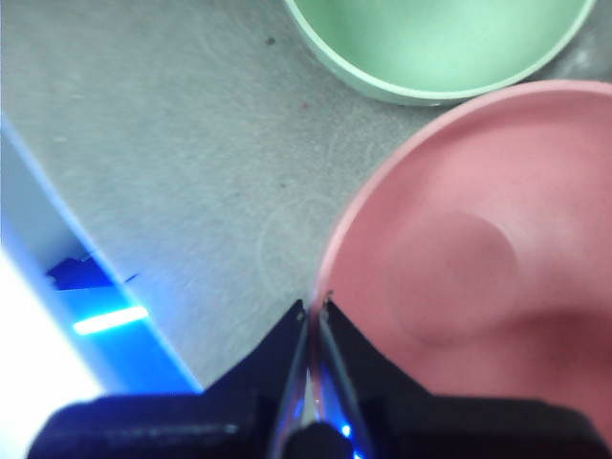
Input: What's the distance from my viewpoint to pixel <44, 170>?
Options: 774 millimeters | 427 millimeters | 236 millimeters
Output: 236 millimeters
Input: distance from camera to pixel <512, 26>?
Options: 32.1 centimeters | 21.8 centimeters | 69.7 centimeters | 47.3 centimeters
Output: 21.8 centimeters
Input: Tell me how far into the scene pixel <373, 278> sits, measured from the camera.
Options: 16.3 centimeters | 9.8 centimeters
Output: 16.3 centimeters
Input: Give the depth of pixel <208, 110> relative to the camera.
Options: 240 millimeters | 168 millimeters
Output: 240 millimeters
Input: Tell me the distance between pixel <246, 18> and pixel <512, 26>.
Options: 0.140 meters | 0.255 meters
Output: 0.140 meters
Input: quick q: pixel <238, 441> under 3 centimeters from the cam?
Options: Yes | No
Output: No
